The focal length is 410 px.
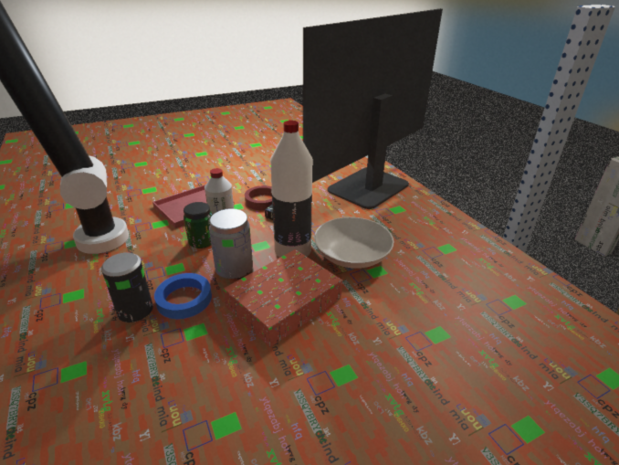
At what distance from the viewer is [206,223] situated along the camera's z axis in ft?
3.104

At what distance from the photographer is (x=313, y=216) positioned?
1.105m

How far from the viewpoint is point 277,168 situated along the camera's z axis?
2.705 ft

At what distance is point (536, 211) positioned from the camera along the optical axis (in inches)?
82.82

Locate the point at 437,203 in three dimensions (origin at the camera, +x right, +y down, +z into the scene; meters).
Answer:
(0.367, -0.085, 1.169)

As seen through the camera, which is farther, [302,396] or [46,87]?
[46,87]

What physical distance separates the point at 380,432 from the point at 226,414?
232 mm

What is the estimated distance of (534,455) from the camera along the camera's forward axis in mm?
583

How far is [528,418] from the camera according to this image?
2.062 feet

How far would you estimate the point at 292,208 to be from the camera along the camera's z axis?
86.6cm

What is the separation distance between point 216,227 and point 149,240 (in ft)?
0.916

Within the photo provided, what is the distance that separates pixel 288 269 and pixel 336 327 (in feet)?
0.498

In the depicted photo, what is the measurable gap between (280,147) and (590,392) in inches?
27.05

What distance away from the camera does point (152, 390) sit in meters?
0.666

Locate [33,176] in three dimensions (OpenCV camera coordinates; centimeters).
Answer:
(-86.1, -17.5, 128.1)

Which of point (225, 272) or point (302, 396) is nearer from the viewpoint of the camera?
point (302, 396)

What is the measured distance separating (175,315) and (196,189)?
0.504 meters

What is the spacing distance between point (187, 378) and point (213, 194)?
0.467 metres

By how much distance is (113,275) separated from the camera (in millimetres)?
715

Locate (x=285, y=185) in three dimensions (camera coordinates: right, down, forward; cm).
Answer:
(-5.0, -9.6, 83.7)
